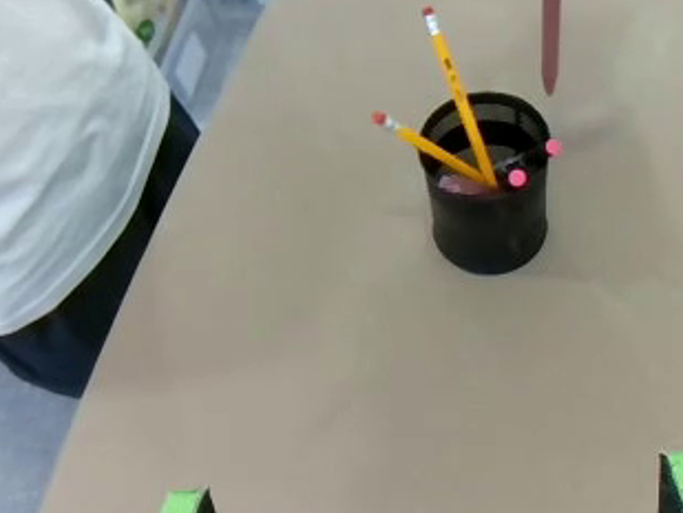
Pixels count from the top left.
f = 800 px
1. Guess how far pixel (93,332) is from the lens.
The camera is 81.9 cm from pixel (93,332).
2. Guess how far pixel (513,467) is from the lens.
The camera is 48.7 cm from pixel (513,467).
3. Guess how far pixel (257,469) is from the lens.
The camera is 51.9 cm from pixel (257,469).
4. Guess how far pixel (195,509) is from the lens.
The camera is 13.2 cm from pixel (195,509).
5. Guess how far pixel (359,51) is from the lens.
The camera is 67.7 cm from pixel (359,51).
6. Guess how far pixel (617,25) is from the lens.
The camera is 64.2 cm from pixel (617,25).
